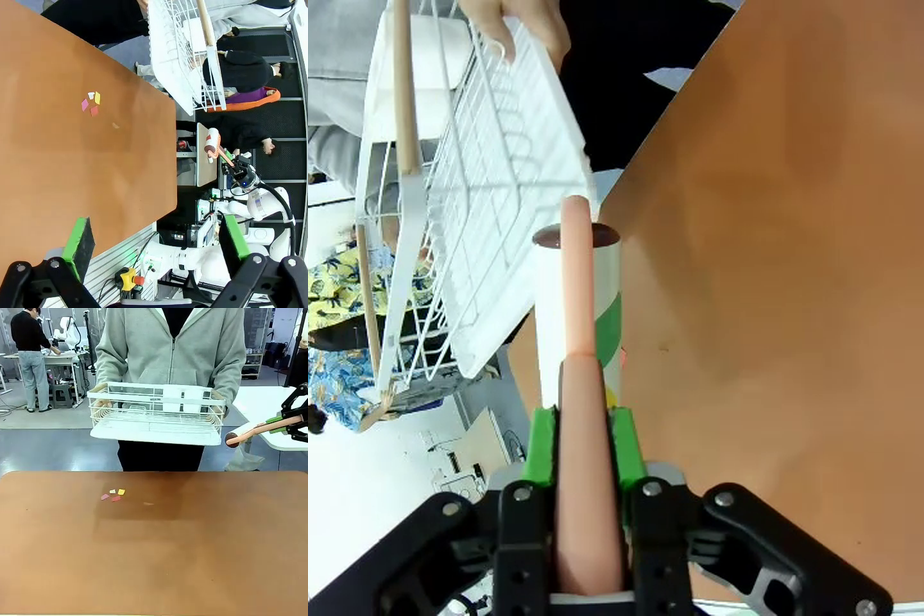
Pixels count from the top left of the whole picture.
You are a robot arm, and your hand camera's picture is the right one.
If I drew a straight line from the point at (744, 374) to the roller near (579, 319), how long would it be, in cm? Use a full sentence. From the point at (744, 374) to the roller near (579, 319) it is 35.0 cm.
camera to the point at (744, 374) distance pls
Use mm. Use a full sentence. The camera sees the point at (744, 374) at a depth of 503 mm.
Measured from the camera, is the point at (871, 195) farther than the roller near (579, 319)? yes
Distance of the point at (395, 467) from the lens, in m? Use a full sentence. The range from the camera to the point at (395, 467) is 4.966 m.
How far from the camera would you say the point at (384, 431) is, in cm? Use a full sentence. The depth of the point at (384, 431) is 504.7 cm.
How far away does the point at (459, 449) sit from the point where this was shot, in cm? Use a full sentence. In this image, the depth of the point at (459, 449) is roughly 258.3 cm.
